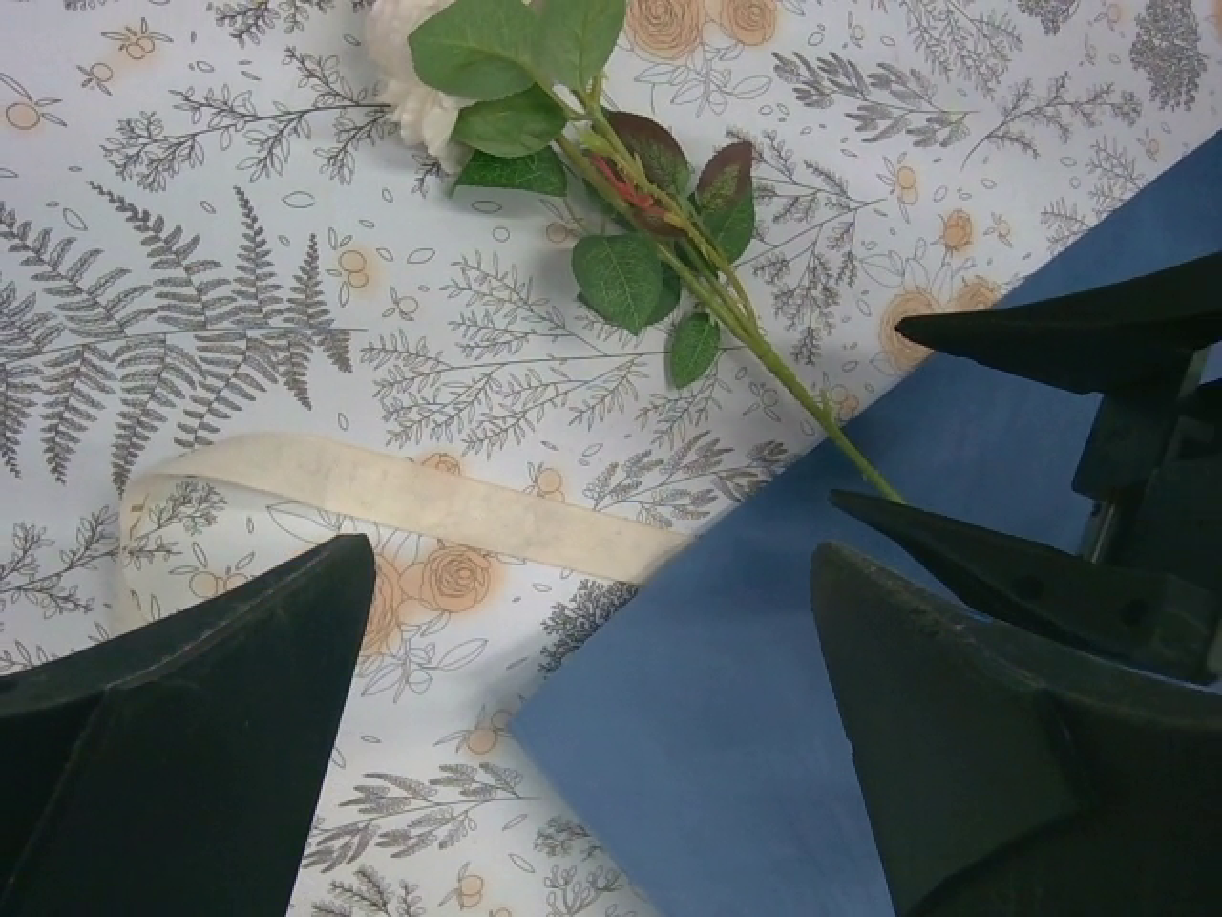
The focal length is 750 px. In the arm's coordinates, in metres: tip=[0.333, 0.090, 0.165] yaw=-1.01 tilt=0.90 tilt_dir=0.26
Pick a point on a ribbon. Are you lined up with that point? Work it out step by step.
Ribbon: at (382, 499)
Going straight down, the gripper lands at: (460, 499)
Offset right in the picture ≈ -0.028 m
Offset up in the picture ≈ 0.000 m
Picture right, in the arm's axes = (cos(yaw), sin(yaw)) = (cos(-1.01), sin(-1.01)) = (0.532, -0.847)
Picture up, in the arm's axes = (-sin(yaw), cos(yaw)) = (0.847, 0.532)
Move = offset right × picture right + offset up × picture up = -0.028 × (0.532, -0.847) + 0.000 × (0.847, 0.532) = (-0.015, 0.024) m
Goal = tip + move = (0.333, 0.090) + (-0.015, 0.024) = (0.318, 0.114) m
Distance to move = √((-0.015)² + 0.024²) = 0.028 m
Lined up (within 0.02 m)? 0.028 ≥ 0.02, so no
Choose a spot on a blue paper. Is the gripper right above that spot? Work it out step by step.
Blue paper: at (764, 726)
Going straight down, the gripper lands at: (460, 499)
Offset right in the picture ≈ 0.135 m
Offset up in the picture ≈ -0.104 m
Picture right, in the arm's axes = (cos(yaw), sin(yaw)) = (cos(-1.01), sin(-1.01)) = (0.532, -0.847)
Picture up, in the arm's axes = (-sin(yaw), cos(yaw)) = (0.847, 0.532)
Move = offset right × picture right + offset up × picture up = 0.135 × (0.532, -0.847) + (-0.104) × (0.847, 0.532) = (-0.016, -0.170) m
Goal = tip + move = (0.333, 0.090) + (-0.016, -0.170) = (0.317, -0.080) m
Distance to move = √((-0.016)² + (-0.170)²) = 0.171 m
Lined up (within 0.02 m)? 0.171 ≥ 0.02, so no
